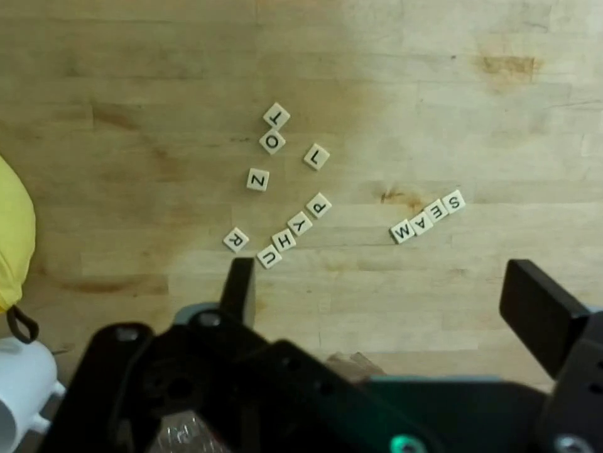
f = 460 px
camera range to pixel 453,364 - 51.0 cm
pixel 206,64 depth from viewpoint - 41.1 cm
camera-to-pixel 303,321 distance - 48.0 cm
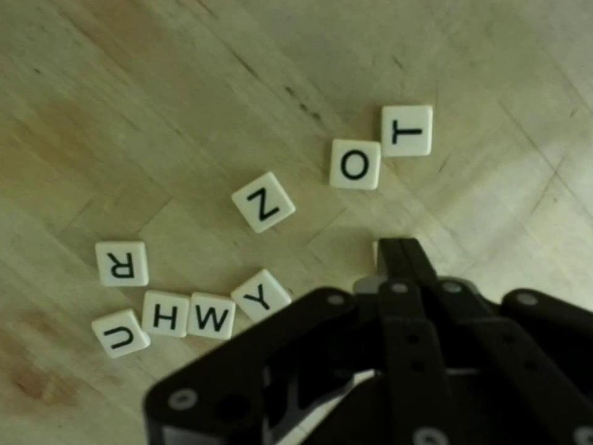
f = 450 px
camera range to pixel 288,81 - 16.8 cm
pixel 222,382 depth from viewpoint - 9.1 cm
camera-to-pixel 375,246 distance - 18.6 cm
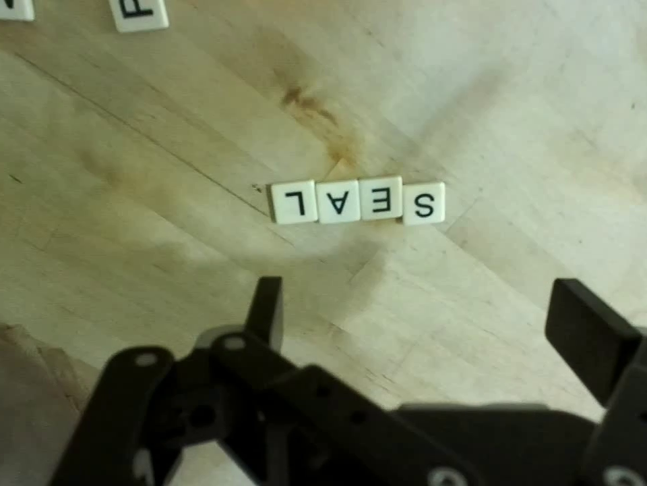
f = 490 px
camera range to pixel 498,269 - 23.9 cm
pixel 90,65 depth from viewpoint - 19.0 cm
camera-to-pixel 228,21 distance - 18.6 cm
